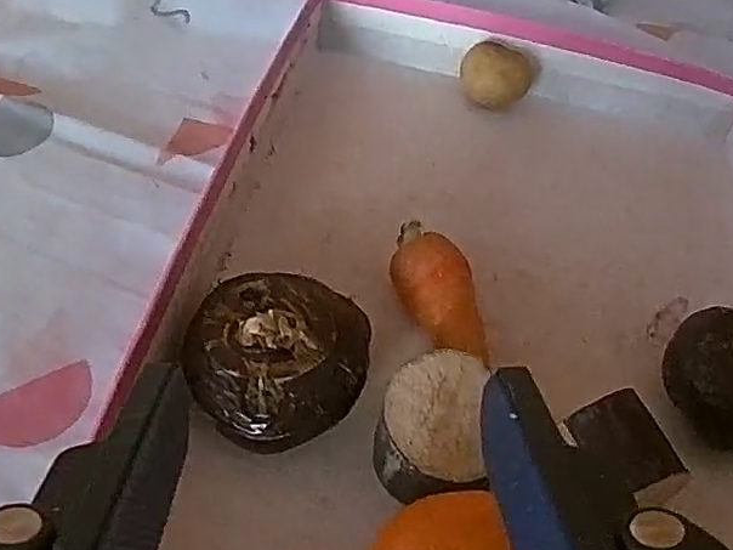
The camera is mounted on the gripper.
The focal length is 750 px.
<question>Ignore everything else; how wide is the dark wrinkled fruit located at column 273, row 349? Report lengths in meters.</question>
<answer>0.043 m</answer>
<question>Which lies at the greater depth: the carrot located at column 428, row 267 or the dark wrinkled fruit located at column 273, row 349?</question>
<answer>The carrot</answer>
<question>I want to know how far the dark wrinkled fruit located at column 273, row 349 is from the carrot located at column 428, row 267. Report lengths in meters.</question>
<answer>0.053 m</answer>
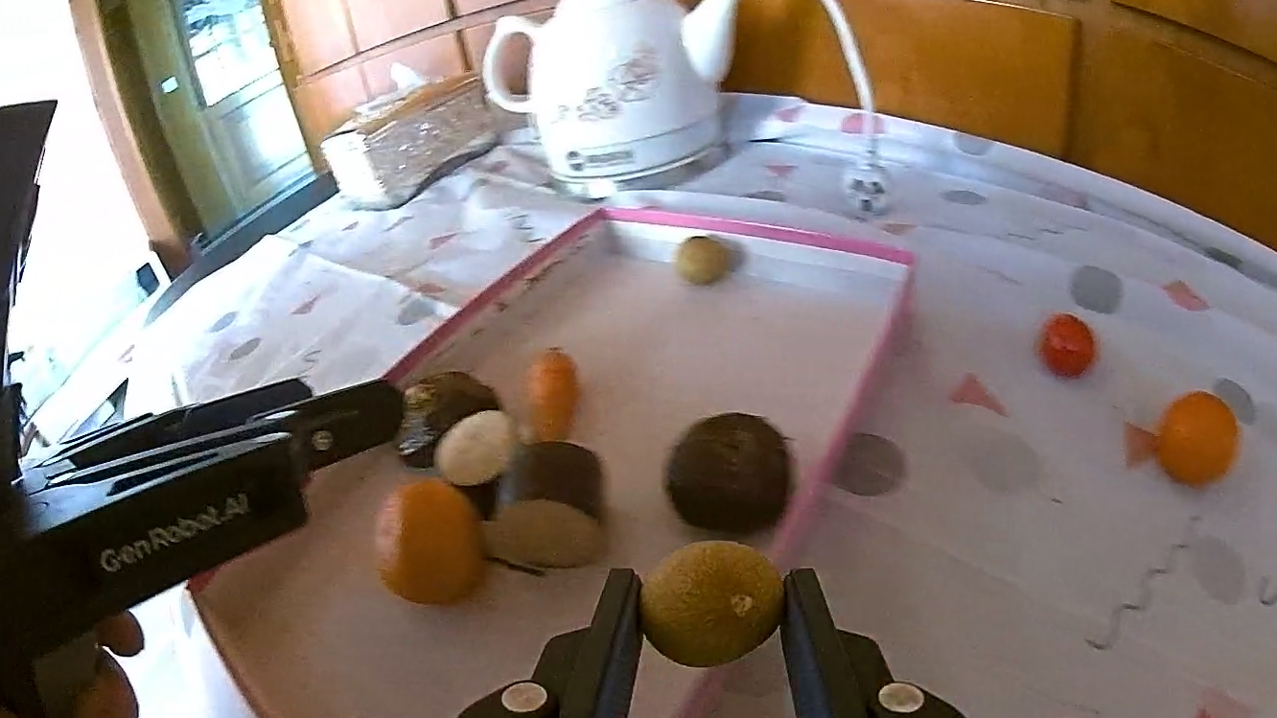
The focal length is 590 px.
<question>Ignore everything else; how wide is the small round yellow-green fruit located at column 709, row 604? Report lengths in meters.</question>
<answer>0.028 m</answer>
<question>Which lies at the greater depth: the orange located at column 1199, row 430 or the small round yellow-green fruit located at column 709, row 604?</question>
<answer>The orange</answer>
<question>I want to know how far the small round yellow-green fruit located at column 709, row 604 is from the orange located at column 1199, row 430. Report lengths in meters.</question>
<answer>0.206 m</answer>
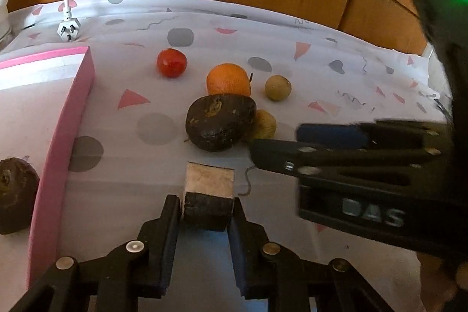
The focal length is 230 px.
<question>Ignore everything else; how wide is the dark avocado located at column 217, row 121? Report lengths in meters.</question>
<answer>0.044 m</answer>
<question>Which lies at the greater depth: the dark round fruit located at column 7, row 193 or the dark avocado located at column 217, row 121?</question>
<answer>The dark avocado</answer>
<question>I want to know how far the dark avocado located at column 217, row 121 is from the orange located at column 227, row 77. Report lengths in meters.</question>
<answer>0.049 m</answer>
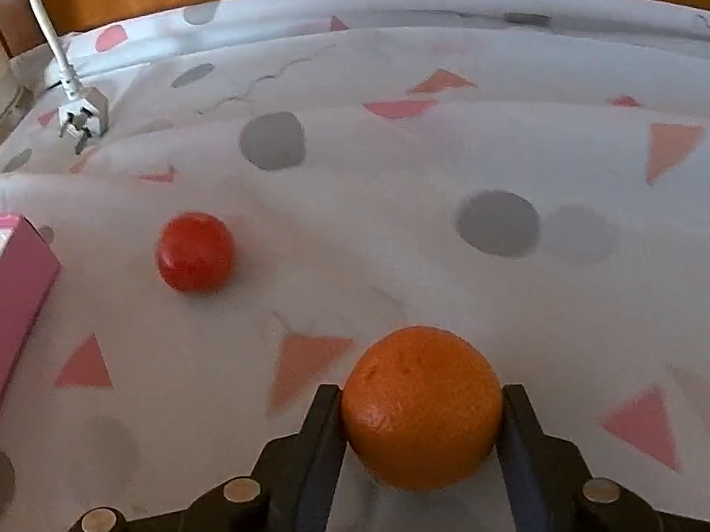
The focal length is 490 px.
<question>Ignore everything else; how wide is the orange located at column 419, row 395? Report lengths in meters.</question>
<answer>0.036 m</answer>
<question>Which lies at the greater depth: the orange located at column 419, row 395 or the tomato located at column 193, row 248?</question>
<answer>The tomato</answer>
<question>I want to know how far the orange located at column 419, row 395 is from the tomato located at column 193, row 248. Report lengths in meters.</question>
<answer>0.097 m</answer>
